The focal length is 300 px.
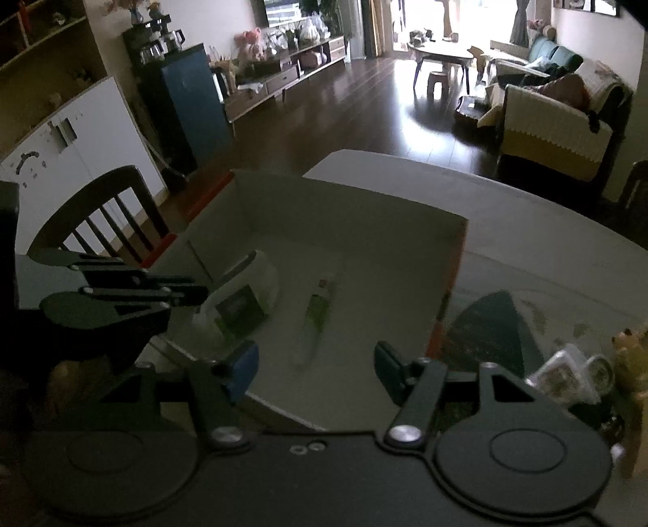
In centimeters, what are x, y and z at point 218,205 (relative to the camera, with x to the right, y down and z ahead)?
(-11.3, -7.9, 31.9)

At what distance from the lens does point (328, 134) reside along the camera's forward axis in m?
1.97

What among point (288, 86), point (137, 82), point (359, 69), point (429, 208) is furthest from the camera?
point (359, 69)

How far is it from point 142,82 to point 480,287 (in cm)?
211.8

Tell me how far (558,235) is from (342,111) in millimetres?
2296

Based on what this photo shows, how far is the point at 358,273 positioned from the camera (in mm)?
338

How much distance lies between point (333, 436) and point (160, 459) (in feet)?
0.12

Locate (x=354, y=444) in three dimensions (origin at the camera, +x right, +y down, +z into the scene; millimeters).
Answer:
(8, 35, 53)

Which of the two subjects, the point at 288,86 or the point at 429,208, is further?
the point at 288,86

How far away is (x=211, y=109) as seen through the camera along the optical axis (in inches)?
68.30

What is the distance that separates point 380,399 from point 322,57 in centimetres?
352.4

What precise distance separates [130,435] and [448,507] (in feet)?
0.21

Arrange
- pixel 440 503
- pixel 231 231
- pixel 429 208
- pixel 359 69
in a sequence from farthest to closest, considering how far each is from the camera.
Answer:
pixel 359 69, pixel 231 231, pixel 429 208, pixel 440 503

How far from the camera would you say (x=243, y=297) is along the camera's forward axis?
11.65 inches

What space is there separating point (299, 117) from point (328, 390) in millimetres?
2402

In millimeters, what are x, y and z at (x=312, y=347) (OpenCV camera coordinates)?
(-6, 74, 293)

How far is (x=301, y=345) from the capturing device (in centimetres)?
29.6

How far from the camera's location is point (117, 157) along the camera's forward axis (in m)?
1.26

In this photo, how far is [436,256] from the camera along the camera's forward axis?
284mm

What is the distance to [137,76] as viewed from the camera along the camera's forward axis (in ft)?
4.37

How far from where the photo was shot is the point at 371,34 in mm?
2991

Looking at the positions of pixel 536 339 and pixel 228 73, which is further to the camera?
pixel 228 73
